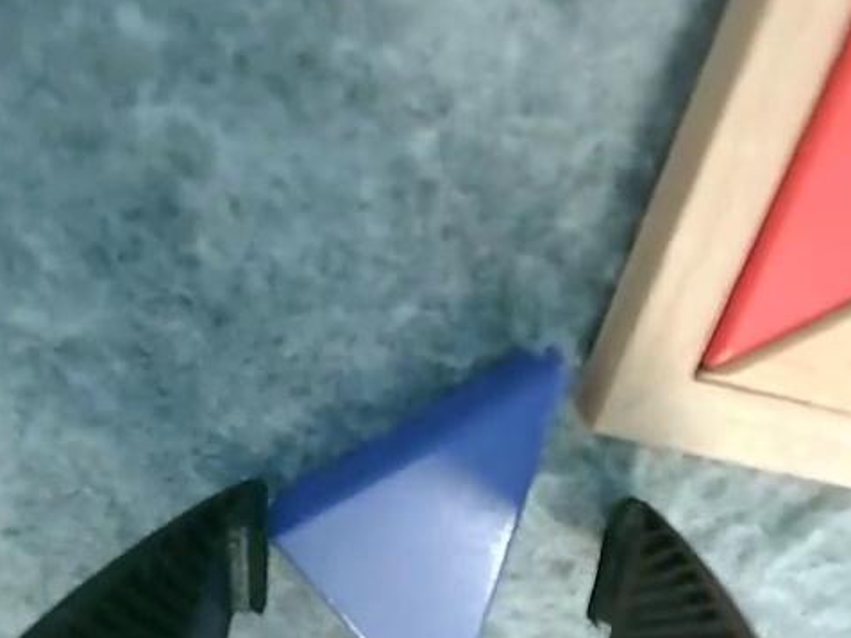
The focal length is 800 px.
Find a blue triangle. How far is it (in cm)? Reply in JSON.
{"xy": [401, 529], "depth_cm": 11.2}
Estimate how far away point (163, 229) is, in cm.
10.3
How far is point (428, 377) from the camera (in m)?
0.111
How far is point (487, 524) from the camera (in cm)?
11.1
